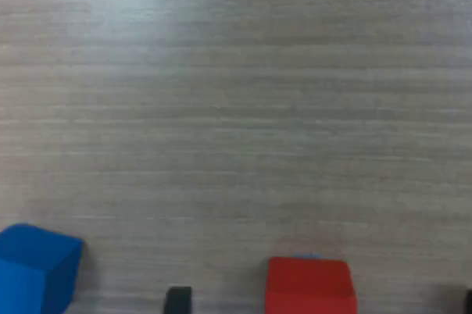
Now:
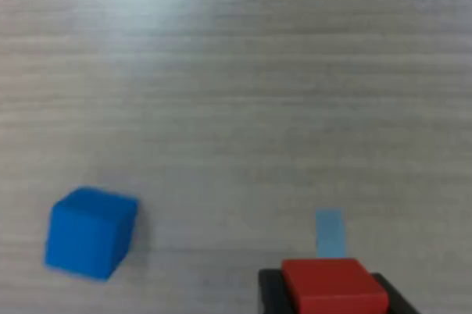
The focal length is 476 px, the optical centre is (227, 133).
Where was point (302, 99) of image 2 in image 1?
[274, 121]
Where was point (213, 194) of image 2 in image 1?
[172, 232]
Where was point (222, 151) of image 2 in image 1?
[182, 181]
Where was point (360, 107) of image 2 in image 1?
[343, 131]
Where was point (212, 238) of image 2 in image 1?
[170, 286]
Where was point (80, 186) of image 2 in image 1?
[15, 222]
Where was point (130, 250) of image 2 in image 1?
[73, 299]
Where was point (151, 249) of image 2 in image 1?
[98, 299]
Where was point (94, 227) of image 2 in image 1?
[20, 276]
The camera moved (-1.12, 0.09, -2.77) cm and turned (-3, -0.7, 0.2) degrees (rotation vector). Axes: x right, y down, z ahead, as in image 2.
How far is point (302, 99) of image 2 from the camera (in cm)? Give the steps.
Same point in image 1: (274, 121)
Lens distortion: small
Corrected for the turn = (274, 121) rotated by (3, 0.7, -0.2) degrees = (280, 96)
Parallax in x = 280 - 302 = -22 px
Pixels from centre = 280 - 227 = 53 px
Depth = (focal length · move right - pixels from centre · move ahead) / parallax = (476 · (-1.12) - 53 · (-2.77)) / (-22) = (-533.12 - (-146.81)) / (-22) = -386.31 / (-22) = 17.6 cm
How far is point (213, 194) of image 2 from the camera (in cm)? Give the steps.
Same point in image 1: (172, 232)
Lens distortion: small
Corrected for the turn = (172, 232) rotated by (3, 0.7, -0.2) degrees = (179, 206)
Parallax in x = 179 - 213 = -34 px
Pixels from centre = 179 - 227 = -48 px
Depth = (focal length · move right - pixels from centre · move ahead) / parallax = (476 · (-1.12) - (-48) · (-2.77)) / (-34) = (-533.12 - 132.96) / (-34) = -666.08 / (-34) = 19.6 cm
